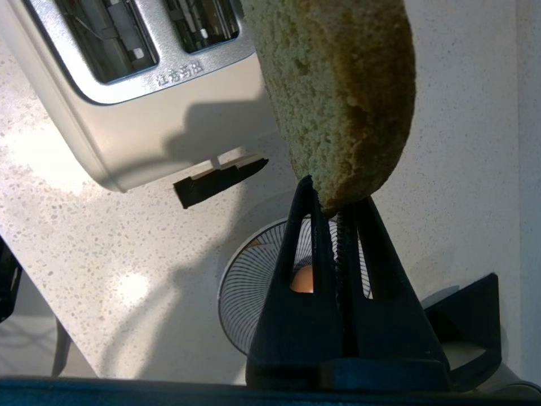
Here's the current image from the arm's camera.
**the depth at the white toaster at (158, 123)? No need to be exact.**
18 centimetres.

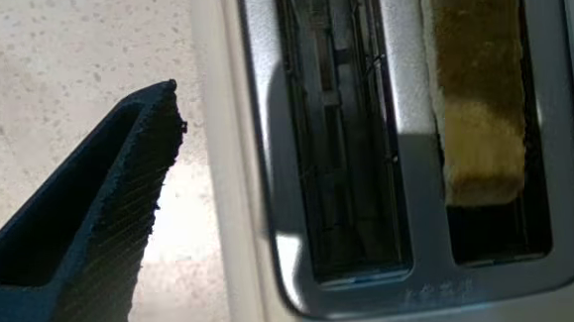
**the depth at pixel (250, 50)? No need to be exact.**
19 centimetres.

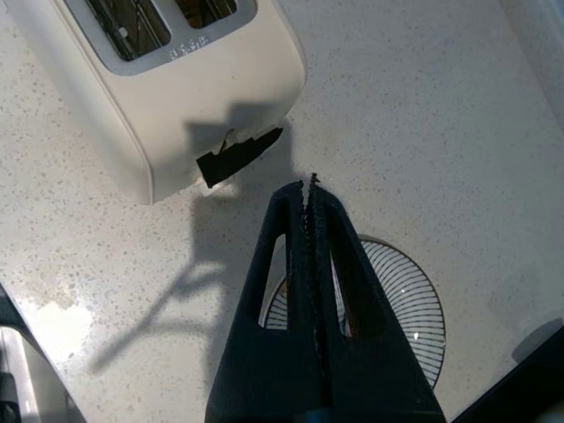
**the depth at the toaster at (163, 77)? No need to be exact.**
23 centimetres.

